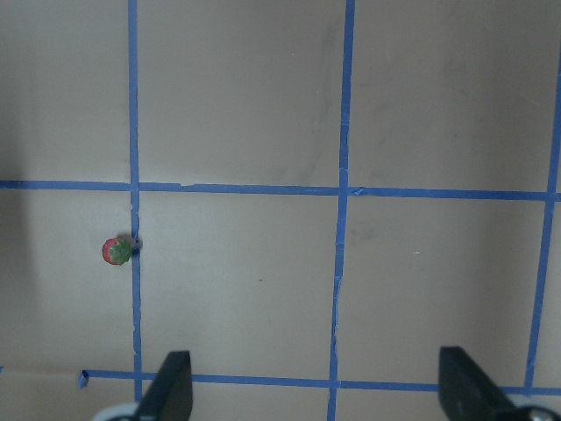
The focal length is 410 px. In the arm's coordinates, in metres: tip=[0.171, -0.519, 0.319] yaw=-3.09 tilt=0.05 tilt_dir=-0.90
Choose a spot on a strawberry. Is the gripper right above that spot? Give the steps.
Strawberry: at (117, 249)
Where the gripper would land: (303, 243)
Offset right in the image ≈ -0.208 m
Offset up in the image ≈ 0.002 m
Image right, in the arm's axes = (cos(yaw), sin(yaw)) = (cos(-3.09), sin(-3.09)) = (-0.999, -0.052)
Image up, in the arm's axes = (-sin(yaw), cos(yaw)) = (0.052, -0.999)
Move = offset right · image right + offset up · image up = -0.208 · (-0.999, -0.052) + 0.002 · (0.052, -0.999) = (0.208, 0.009) m
New position = tip + move = (0.171, -0.519) + (0.208, 0.009) = (0.379, -0.510) m
Length of the move = √(0.208² + 0.009²) = 0.208 m
Lined up (within 0.02 m)? 0.208 ≥ 0.02, so no
